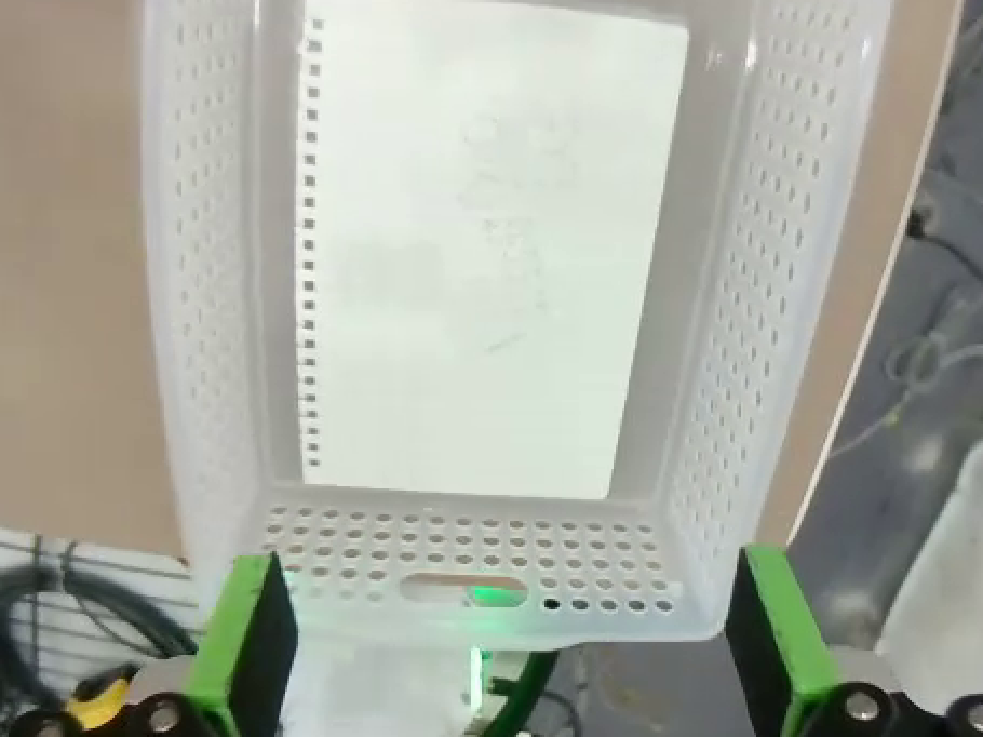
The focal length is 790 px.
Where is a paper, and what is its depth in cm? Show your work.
Position in the image: (480, 158)
Edge pixels: (298, 234), (650, 258)
Span in the image = √((650 − 298)² + (258 − 234)²) = 353 px
Actual span ≈ 13.9 cm
Depth = focal length × actual span / span in the image = 790 × 13.9 / 353 = 31.1 cm
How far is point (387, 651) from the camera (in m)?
0.466
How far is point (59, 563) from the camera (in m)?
0.513
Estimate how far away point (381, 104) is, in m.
0.269
